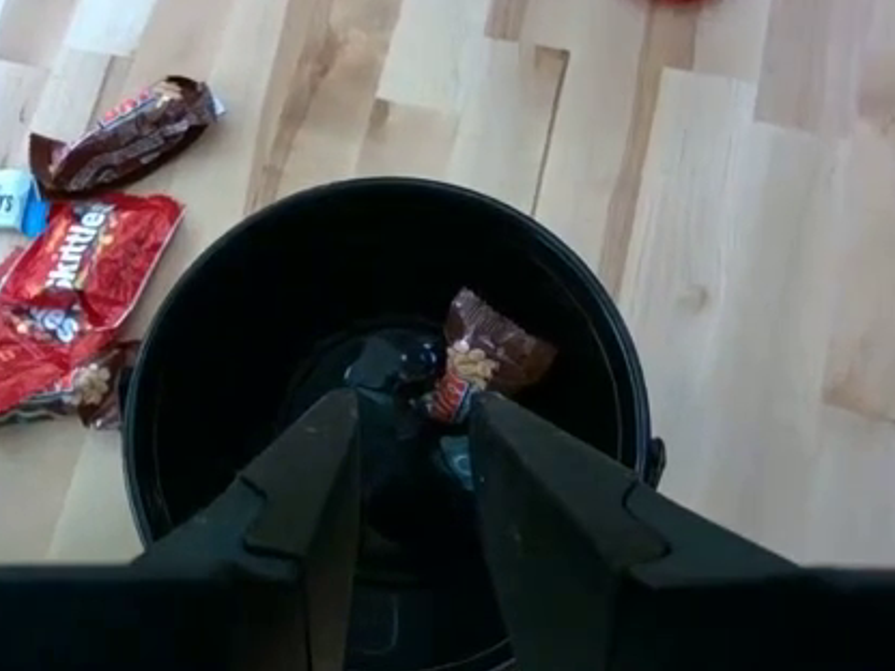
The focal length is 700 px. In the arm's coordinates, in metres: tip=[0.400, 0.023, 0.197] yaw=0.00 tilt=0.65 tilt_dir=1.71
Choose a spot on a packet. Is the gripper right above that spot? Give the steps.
Packet: pixel (502, 358)
Going straight down, the gripper lands at: (429, 478)
Gap right in the picture ~ 0.027 m
Gap up in the picture ~ 0.037 m
Picture right, in the arm's axes = (cos(yaw), sin(yaw)) = (cos(0.00), sin(0.00)) = (1.000, 0.000)
Picture up, in the arm's axes = (-sin(yaw), cos(yaw)) = (0.000, 1.000)
Move = gap right * picture right + gap up * picture up = 0.027 * (1.000, 0.000) + 0.037 * (0.000, 1.000) = (0.027, 0.037) m
Target = tip + move = (0.400, 0.023) + (0.027, 0.037) = (0.427, 0.060) m
Length of the move = sqrt(0.027**2 + 0.037**2) = 0.046 m
Lined up (within 0.02 m)? 0.046 >= 0.02, so no
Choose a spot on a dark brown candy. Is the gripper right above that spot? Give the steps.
Dark brown candy: pixel (158, 121)
Going straight down, the gripper lands at: (429, 478)
Gap right in the picture ~ -0.123 m
Gap up in the picture ~ 0.166 m
Picture right, in the arm's axes = (cos(yaw), sin(yaw)) = (cos(0.00), sin(0.00)) = (1.000, 0.000)
Picture up, in the arm's axes = (-sin(yaw), cos(yaw)) = (0.000, 1.000)
Move = gap right * picture right + gap up * picture up = -0.123 * (1.000, 0.000) + 0.166 * (0.000, 1.000) = (-0.123, 0.166) m
Target = tip + move = (0.400, 0.023) + (-0.123, 0.166) = (0.277, 0.189) m
Length of the move = sqrt((-0.123)**2 + 0.166**2) = 0.207 m
Lined up (within 0.02 m)? 0.207 >= 0.02, so no
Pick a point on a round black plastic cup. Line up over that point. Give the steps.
Round black plastic cup: pixel (343, 267)
Going straight down, the gripper lands at: (429, 478)
Gap right in the picture ~ -0.029 m
Gap up in the picture ~ 0.074 m
Picture right, in the arm's axes = (cos(yaw), sin(yaw)) = (cos(0.00), sin(0.00)) = (1.000, 0.000)
Picture up, in the arm's axes = (-sin(yaw), cos(yaw)) = (0.000, 1.000)
Move = gap right * picture right + gap up * picture up = -0.029 * (1.000, 0.000) + 0.074 * (0.000, 1.000) = (-0.029, 0.074) m
Target = tip + move = (0.400, 0.023) + (-0.029, 0.074) = (0.371, 0.097) m
Length of the move = sqrt((-0.029)**2 + 0.074**2) = 0.079 m
Lined up already (within 0.02 m)? 0.079 >= 0.02, so no
